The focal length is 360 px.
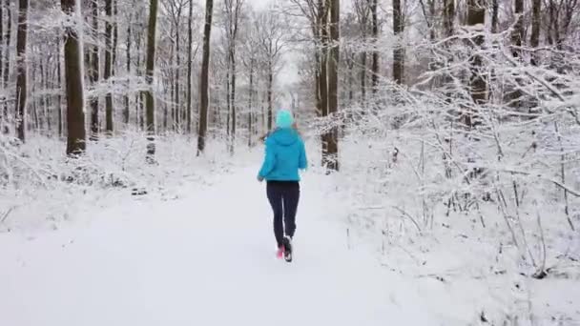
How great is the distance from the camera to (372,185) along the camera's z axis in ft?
27.3

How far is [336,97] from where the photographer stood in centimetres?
1288

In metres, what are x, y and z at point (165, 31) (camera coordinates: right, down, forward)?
(-7.86, -8.29, 23.02)

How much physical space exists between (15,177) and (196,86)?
39.0 m

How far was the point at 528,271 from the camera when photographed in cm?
368

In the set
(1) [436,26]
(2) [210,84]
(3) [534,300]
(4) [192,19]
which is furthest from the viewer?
(2) [210,84]

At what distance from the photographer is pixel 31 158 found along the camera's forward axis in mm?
5961

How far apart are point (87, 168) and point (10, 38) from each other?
10.5 meters

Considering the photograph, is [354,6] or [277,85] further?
[277,85]

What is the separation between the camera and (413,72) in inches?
762

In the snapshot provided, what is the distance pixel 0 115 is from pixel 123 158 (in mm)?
3675

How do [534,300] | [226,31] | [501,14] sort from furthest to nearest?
[226,31] → [501,14] → [534,300]

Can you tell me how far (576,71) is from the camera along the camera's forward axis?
3484mm

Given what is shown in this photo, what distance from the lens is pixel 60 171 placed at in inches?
295

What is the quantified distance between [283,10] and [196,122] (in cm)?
2567

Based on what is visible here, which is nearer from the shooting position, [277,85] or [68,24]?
[68,24]

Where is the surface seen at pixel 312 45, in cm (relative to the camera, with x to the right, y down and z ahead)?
(80, -423, 1308)

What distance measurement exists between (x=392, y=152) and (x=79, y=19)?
757 cm

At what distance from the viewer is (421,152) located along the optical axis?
605 cm

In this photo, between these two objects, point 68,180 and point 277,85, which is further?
point 277,85

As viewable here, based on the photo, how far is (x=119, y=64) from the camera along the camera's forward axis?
25094 mm

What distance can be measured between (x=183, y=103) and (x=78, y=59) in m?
30.0

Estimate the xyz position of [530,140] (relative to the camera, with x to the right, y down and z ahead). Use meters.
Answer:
(2.36, -0.22, 3.57)
